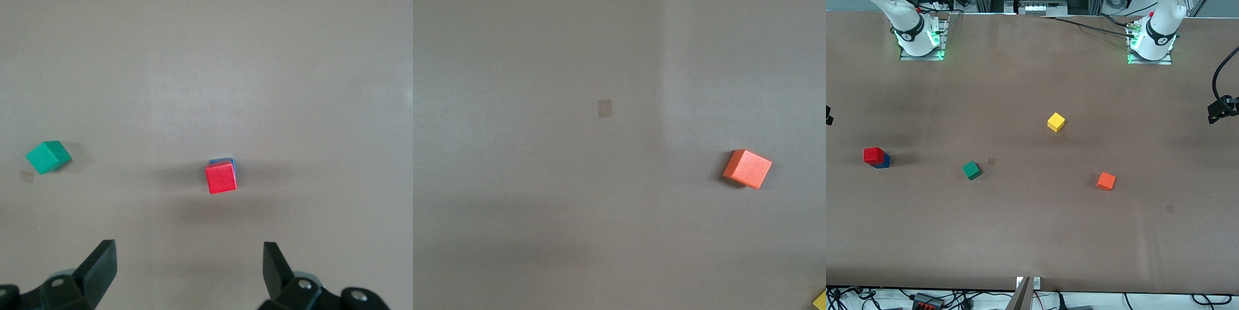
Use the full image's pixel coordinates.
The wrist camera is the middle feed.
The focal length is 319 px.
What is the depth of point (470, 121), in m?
0.557
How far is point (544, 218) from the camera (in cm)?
57.6
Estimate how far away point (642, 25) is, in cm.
52.2
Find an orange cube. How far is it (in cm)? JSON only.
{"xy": [746, 168], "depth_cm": 50.1}
